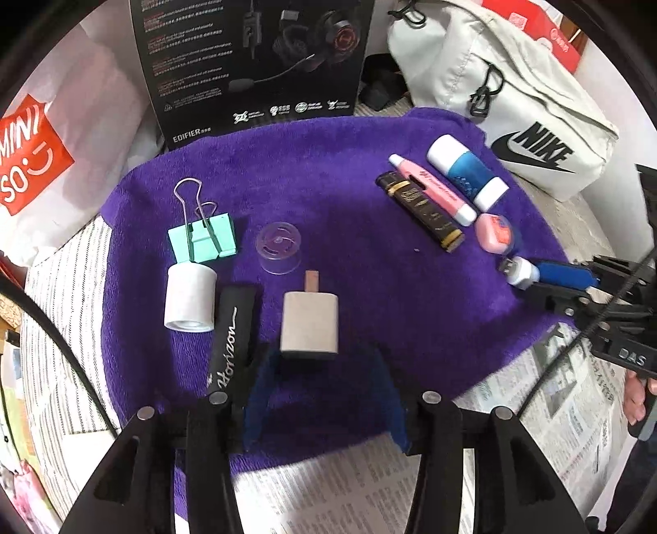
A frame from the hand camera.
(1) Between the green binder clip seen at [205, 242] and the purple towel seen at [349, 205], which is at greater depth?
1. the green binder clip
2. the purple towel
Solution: 2.
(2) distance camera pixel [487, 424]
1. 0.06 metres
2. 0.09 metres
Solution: 1.
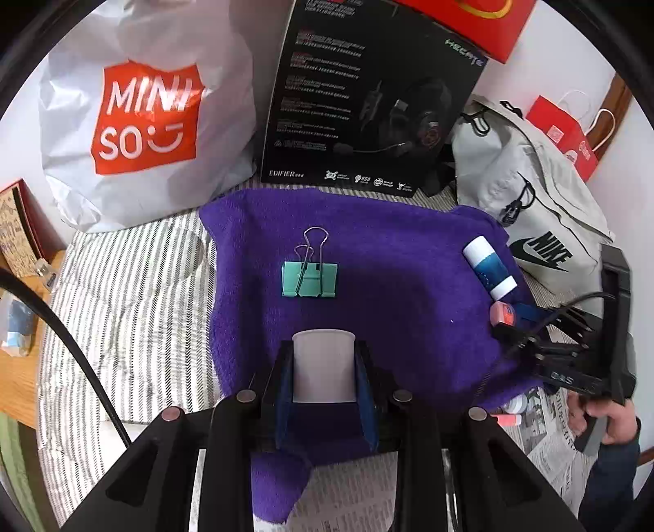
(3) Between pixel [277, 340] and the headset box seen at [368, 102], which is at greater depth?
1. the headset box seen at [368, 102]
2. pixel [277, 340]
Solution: 1.
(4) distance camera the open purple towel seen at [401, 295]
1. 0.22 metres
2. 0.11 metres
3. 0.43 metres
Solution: 1.
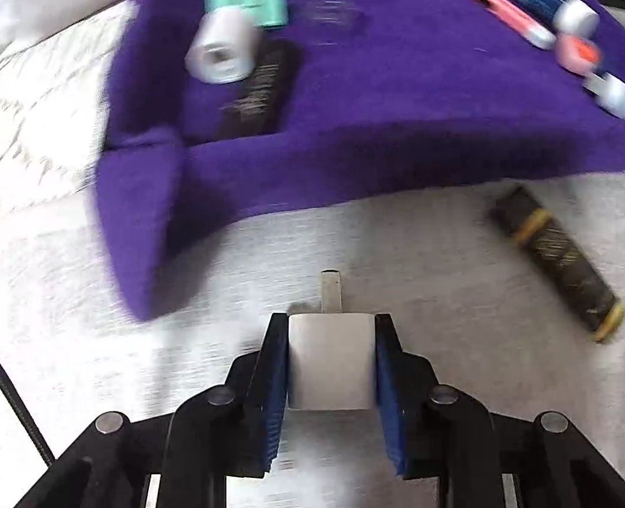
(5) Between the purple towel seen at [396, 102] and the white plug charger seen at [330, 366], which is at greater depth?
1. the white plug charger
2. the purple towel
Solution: 2.
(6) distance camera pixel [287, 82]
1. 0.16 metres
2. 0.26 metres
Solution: 1.
